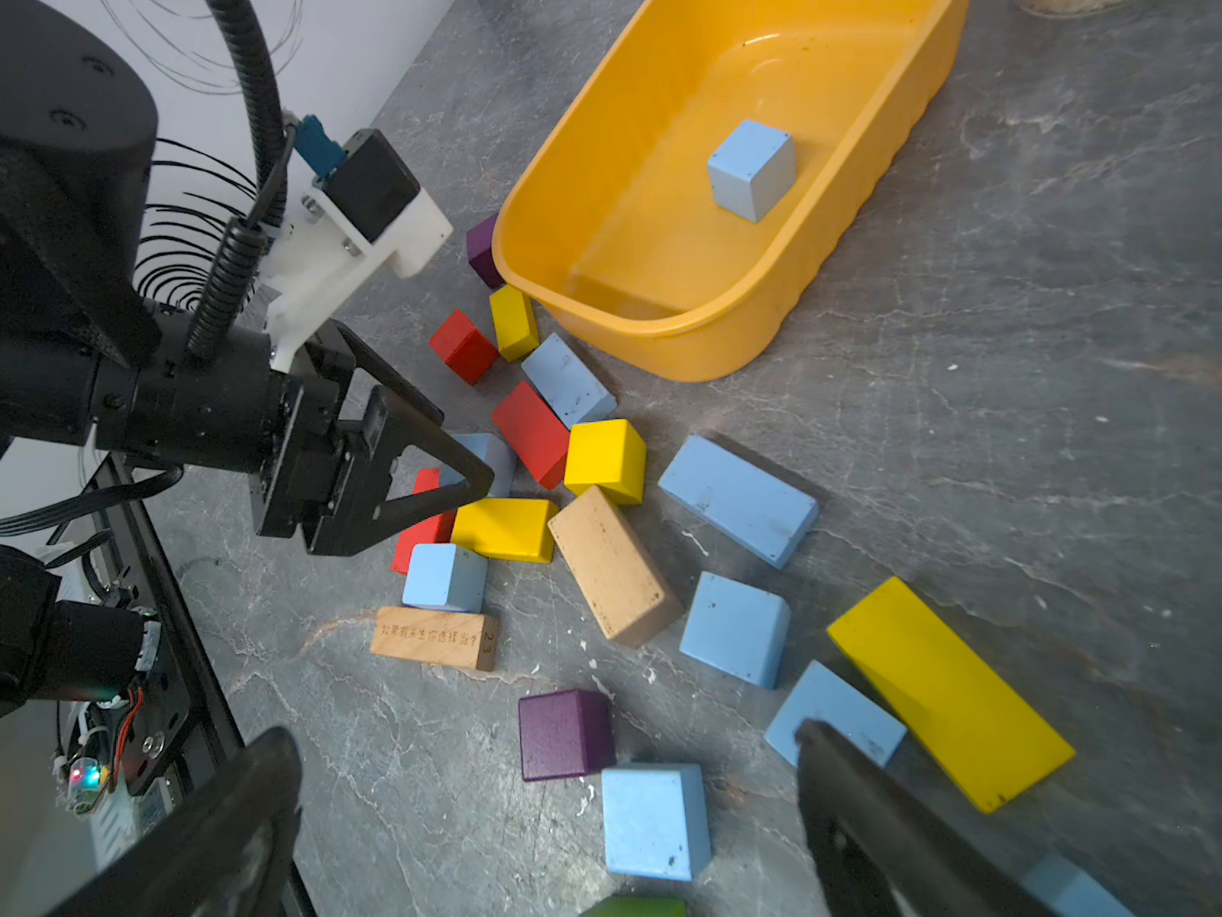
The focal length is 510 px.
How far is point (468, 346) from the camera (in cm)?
32.6
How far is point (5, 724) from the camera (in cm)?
48.0
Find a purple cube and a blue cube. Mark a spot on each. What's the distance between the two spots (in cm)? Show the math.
Purple cube: pixel (564, 733), depth ~ 20.0 cm
Blue cube: pixel (654, 821), depth ~ 17.5 cm
Offset across the image ~ 3.4 cm
Depth offset = 20.0 - 17.5 = 2.5 cm
Distance = sqrt(offset across the image**2 + depth offset**2) = sqrt(3.4**2 + 2.5**2) = 4.2 cm
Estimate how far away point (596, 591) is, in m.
0.216
